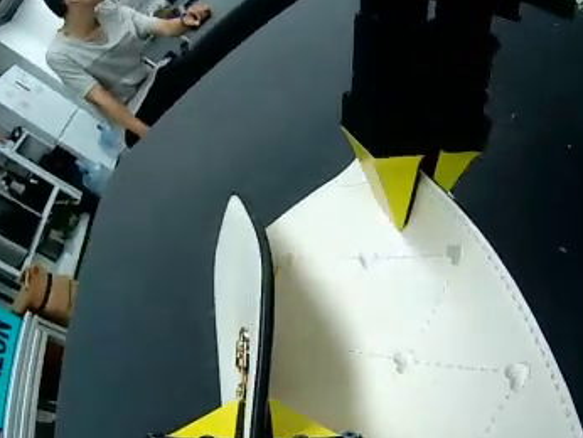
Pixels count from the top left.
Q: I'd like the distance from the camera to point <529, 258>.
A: The depth of point <529, 258> is 0.137 m.
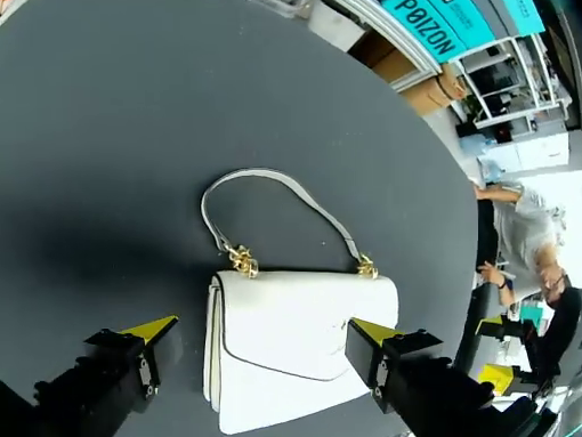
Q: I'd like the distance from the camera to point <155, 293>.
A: The depth of point <155, 293> is 0.169 m.
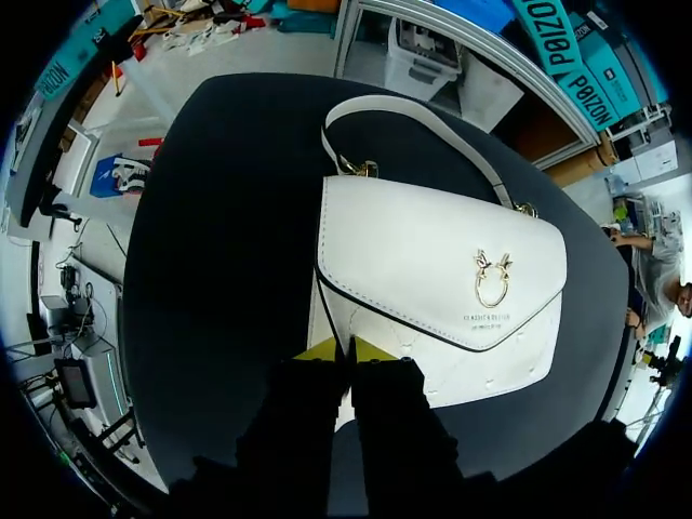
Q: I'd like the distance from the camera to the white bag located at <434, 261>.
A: The depth of the white bag located at <434, 261> is 0.121 m.
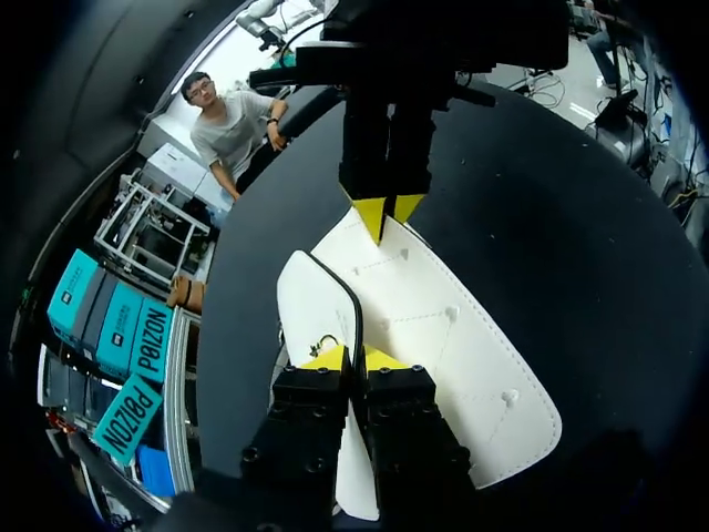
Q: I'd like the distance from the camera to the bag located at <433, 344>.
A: The depth of the bag located at <433, 344> is 0.112 m.
